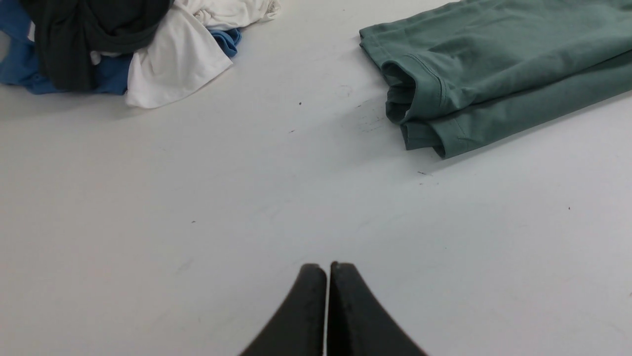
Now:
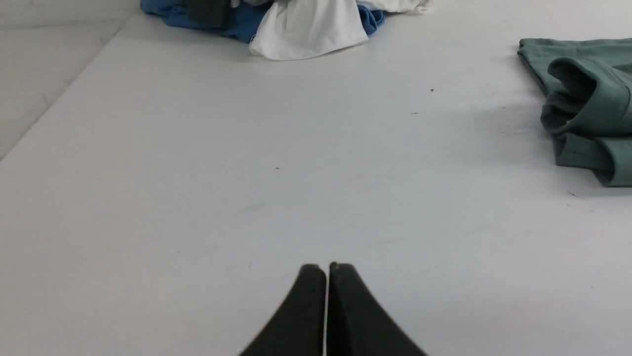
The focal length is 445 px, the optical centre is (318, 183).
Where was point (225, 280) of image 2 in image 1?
[181, 338]
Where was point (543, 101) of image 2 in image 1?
[386, 92]
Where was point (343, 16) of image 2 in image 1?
[202, 48]
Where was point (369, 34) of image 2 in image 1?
[232, 57]
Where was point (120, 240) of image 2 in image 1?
[79, 335]
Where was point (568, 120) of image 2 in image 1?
[406, 111]
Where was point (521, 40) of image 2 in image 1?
[360, 31]
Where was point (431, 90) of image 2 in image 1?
[299, 102]
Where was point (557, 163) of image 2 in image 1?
[406, 148]
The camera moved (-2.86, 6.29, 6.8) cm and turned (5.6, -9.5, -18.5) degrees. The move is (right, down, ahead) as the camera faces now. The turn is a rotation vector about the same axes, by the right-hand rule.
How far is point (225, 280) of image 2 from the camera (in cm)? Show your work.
Same point in image 1: (181, 338)
Lens distortion: small
With the camera's turn undone = (181, 338) rotated by (-5.6, 9.5, 18.5) degrees = (206, 340)
Disparity in y = 340 − 280 = 60 px
Pixels from centre = 340 − 183 = 157 px
Depth = (focal length × move down − pixels from centre × move ahead) ÷ disparity = (445 × 6.29 − 157 × 6.8) ÷ 60 = (2799.05 − 1067.6) ÷ 60 = 1731.45 ÷ 60 = 28.9 cm
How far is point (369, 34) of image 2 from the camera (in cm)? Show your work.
Same point in image 1: (232, 57)
Lens distortion: small
With the camera's turn undone = (232, 57) rotated by (-5.6, 9.5, 18.5) degrees = (343, 95)
Disparity in y = 95 − 34 = 61 px
Pixels from centre = 95 − 183 = -88 px
Depth = (focal length × move down − pixels from centre × move ahead) ÷ disparity = (445 × 6.29 − (-88) × 6.8) ÷ 61 = (2799.05 − (-598.4)) ÷ 61 = 3397.45 ÷ 61 = 55.7 cm
